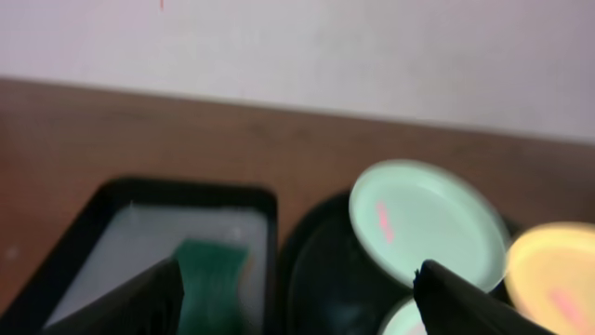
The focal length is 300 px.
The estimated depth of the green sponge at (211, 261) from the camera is 262 millimetres.
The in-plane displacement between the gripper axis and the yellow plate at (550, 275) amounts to 269 millimetres to the right and 173 millimetres down.
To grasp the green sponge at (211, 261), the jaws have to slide left.
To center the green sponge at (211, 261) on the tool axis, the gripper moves 76 millimetres to the left and 116 millimetres down.
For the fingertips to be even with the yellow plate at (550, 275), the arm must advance 166 millimetres.
